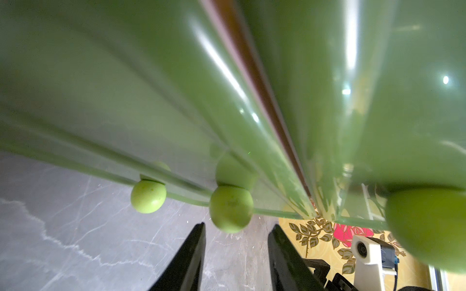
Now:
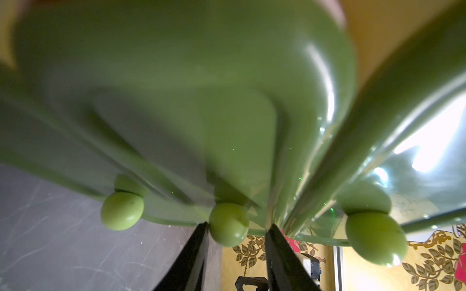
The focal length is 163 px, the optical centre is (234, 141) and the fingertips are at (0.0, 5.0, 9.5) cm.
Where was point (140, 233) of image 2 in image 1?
[185, 214]
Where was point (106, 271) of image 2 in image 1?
[158, 244]
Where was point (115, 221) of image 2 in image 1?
[141, 206]
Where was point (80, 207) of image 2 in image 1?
[126, 194]
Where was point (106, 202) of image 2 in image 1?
[133, 190]
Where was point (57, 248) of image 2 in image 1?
[114, 226]
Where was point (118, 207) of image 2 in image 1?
[140, 193]
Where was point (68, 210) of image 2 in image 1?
[117, 196]
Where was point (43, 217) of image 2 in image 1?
[98, 203]
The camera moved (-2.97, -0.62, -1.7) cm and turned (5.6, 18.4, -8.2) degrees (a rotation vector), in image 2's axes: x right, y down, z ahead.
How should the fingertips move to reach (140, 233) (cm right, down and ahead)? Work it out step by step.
Same point in image 1: (185, 214)
Lens distortion: small
Corrected for the turn = (185, 214) rotated by (-5.6, -18.4, 8.2) degrees = (100, 236)
Parallax in x = 100 - 140 = -40 px
Pixels from centre = 100 - 234 = -134 px
Depth = (focal length * move right - pixels from centre * move ahead) / parallax = (163 * (-2.97) - (-134) * (-1.7)) / (-40) = (-484.11 - 227.8) / (-40) = -711.91 / (-40) = 17.8 cm
Right of the camera ≈ -10.3 cm
Down from the camera ≈ 9.5 cm
From the fingertips = (right, down, depth) - fingertips = (-10.3, 9.5, 17.8) - (0.0, 5.0, 9.5) = (-10.3, 4.5, 8.3) cm
Between the fingers? no
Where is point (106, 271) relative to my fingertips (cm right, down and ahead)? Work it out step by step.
Same point in image 1: (158, 244)
Lens distortion: small
Corrected for the turn = (158, 244) rotated by (-5.6, -18.4, 8.2) degrees = (46, 281)
Parallax in x = 46 - 106 = -60 px
Pixels from centre = 46 - 234 = -188 px
Depth = (focal length * move right - pixels from centre * move ahead) / parallax = (163 * (-2.97) - (-188) * (-1.7)) / (-60) = (-484.11 - 319.6) / (-60) = -803.71 / (-60) = 13.4 cm
Right of the camera ≈ -10.6 cm
Down from the camera ≈ 10.1 cm
From the fingertips = (right, down, depth) - fingertips = (-10.6, 10.1, 13.4) - (0.0, 5.0, 9.5) = (-10.6, 5.1, 3.9) cm
Between the fingers? no
